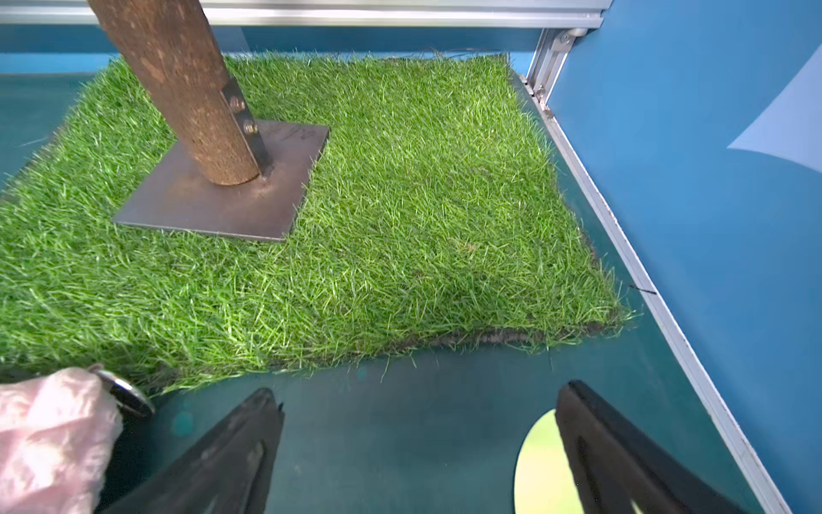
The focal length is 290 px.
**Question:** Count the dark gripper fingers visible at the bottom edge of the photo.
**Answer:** Two fingers

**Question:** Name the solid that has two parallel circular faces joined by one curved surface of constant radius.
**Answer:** A cylinder

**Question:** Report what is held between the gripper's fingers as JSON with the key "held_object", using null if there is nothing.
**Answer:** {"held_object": null}

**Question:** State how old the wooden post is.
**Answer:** I can't tell the post's age from a photo.

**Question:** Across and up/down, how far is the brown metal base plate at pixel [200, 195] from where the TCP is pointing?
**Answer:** Left by 0.192 meters and up by 0.011 meters.

